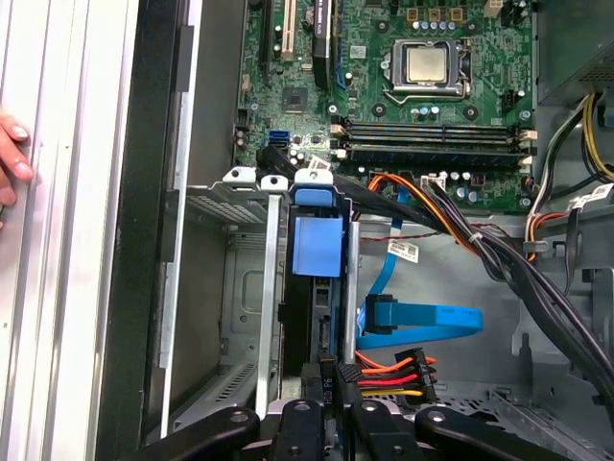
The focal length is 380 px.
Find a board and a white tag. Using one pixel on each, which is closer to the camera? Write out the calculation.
Board: pixel (367, 31), depth ≈ 32.7 cm
White tag: pixel (404, 250), depth ≈ 26.7 cm
Depths: 26.7 < 32.7
Closer to the camera: white tag
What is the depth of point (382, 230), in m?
0.317
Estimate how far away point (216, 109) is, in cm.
26.5
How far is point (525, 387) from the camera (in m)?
0.304
